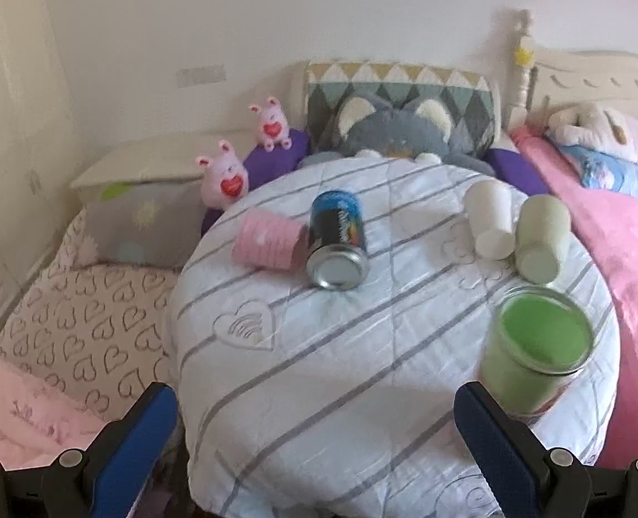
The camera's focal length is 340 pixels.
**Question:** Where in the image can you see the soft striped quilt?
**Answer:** (322, 367)

